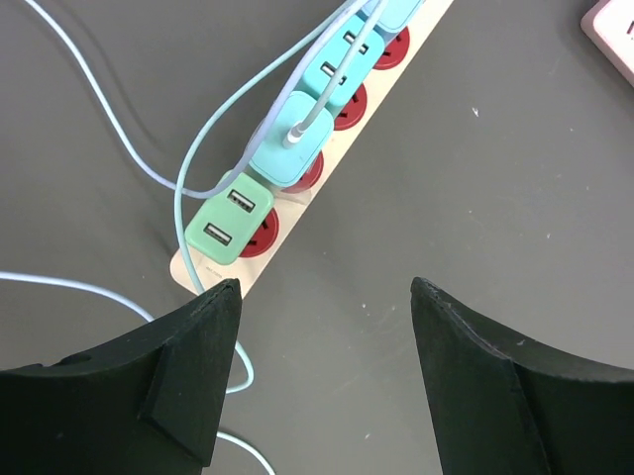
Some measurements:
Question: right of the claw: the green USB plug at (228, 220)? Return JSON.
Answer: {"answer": false}

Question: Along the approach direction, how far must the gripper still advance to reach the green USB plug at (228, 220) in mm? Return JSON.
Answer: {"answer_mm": 34}

